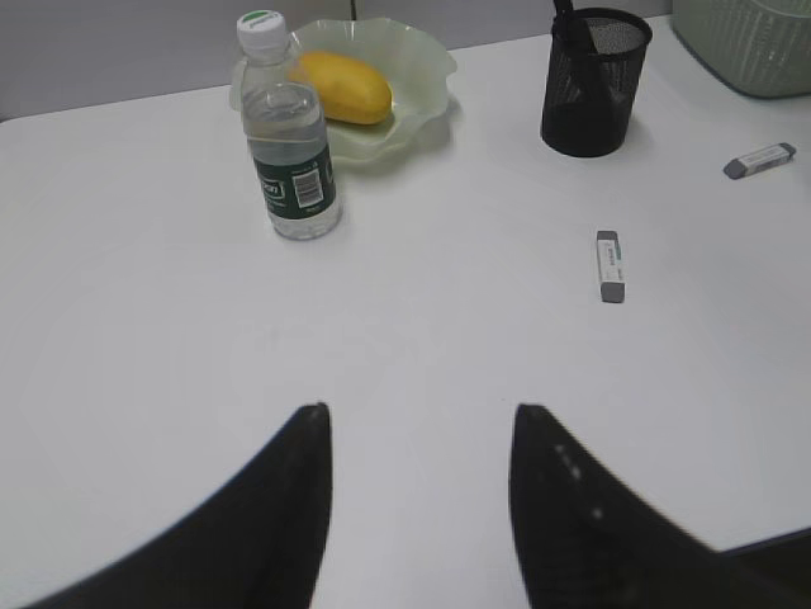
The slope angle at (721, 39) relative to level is 82 deg.
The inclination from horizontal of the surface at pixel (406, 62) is 60 deg.
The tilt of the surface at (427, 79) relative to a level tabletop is 58 deg.
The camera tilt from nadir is 41 deg.
